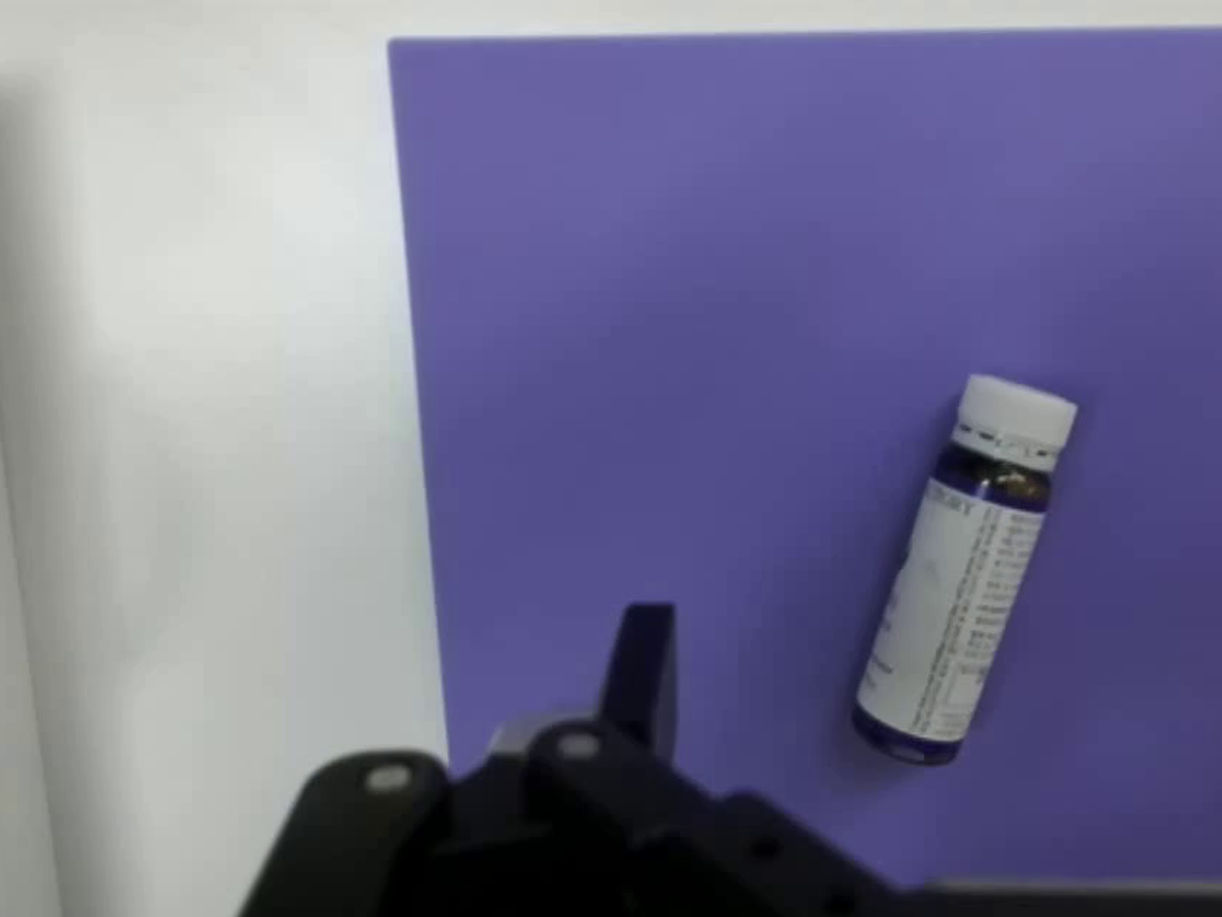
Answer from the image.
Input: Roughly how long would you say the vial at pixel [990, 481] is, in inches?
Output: 3 inches
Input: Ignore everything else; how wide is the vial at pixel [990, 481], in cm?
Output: 2 centimetres
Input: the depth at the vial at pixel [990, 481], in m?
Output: 0.21 metres
